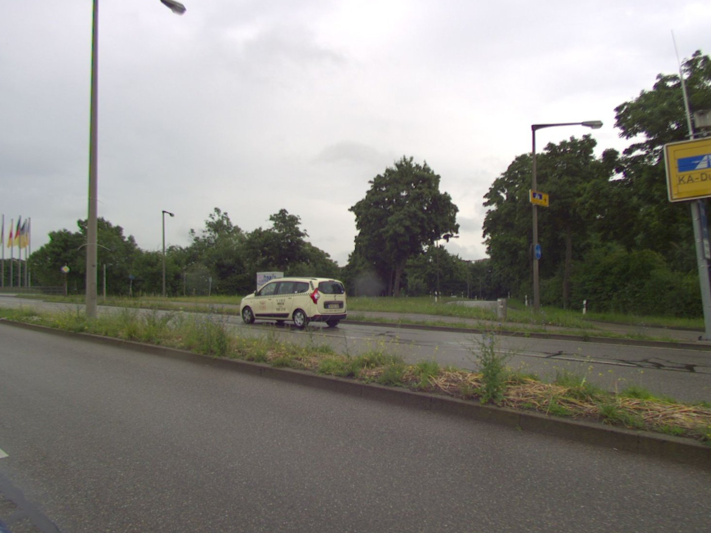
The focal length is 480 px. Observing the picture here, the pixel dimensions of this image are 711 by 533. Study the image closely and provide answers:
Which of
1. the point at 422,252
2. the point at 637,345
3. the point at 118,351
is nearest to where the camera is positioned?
the point at 118,351

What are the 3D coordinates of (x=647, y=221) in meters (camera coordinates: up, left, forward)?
(2.23, -14.97, 24.65)

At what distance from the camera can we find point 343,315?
14505 mm

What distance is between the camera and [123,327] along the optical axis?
481 inches

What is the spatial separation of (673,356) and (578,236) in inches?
1304

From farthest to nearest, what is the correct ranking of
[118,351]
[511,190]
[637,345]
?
[511,190] → [637,345] → [118,351]

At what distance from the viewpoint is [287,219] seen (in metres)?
53.7

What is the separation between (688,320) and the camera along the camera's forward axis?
22.3 m

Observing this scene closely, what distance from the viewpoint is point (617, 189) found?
24.2m

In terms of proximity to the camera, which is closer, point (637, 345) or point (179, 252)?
point (637, 345)

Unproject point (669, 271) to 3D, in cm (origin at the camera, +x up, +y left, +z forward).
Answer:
(-26, -1750, 2683)

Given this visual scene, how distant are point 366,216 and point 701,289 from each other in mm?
28806

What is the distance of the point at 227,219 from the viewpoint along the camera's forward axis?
74.5 metres

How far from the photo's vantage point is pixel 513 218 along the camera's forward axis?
42.3 metres

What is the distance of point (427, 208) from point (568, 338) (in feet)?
131

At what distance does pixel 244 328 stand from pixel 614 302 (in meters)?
26.9

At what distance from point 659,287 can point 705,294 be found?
4.19 meters

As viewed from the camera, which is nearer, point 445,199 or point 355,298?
point 355,298

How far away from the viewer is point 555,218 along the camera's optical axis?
33.6m

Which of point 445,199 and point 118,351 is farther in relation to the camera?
point 445,199

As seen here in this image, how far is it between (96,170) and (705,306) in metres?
25.3

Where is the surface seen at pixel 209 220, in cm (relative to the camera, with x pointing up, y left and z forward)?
(685, 2234, 7396)

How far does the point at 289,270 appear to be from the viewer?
63.4m
